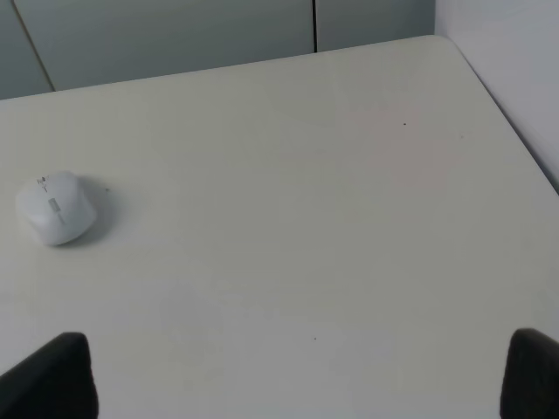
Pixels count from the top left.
**How far is the point at [57, 209] to the point at [416, 199]?**
0.325 m.

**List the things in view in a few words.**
white rounded object, white table, grey panels, two black gripper fingers

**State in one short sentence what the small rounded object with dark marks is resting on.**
The small rounded object is on the white table.

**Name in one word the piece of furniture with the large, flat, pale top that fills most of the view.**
Table

**Depth ordering question: the point at [394, 357] in front of the point at [57, 209] relative to the camera?**
Yes.

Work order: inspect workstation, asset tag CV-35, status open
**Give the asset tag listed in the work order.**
CV-35

